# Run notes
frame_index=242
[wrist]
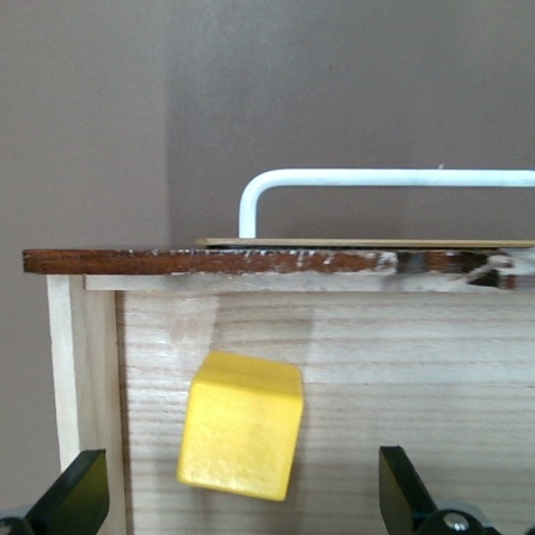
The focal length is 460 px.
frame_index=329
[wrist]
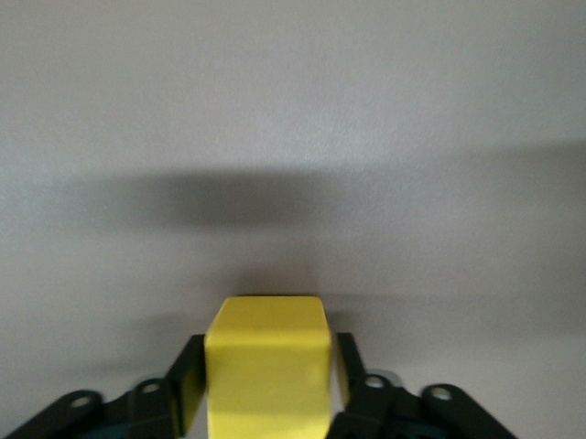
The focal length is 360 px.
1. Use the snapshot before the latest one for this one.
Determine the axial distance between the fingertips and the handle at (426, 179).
44 millimeters
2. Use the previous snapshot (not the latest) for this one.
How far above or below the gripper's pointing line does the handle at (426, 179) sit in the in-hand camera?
102 millimeters up
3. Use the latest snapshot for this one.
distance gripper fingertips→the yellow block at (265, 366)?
28 millimeters
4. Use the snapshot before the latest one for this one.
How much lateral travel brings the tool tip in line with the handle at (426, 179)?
76 millimeters to the right
